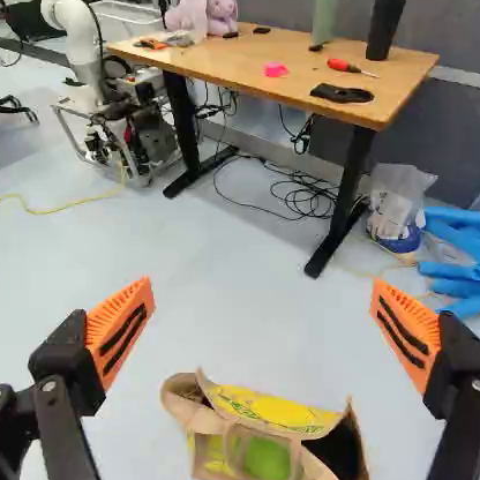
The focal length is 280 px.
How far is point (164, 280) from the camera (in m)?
1.140
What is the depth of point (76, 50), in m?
1.010
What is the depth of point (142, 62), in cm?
91.3
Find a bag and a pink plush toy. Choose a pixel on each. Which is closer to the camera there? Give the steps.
Bag: pixel (252, 441), depth ≈ 61.2 cm
Pink plush toy: pixel (205, 10), depth ≈ 95.8 cm
Depths: 61.2 < 95.8
Answer: bag
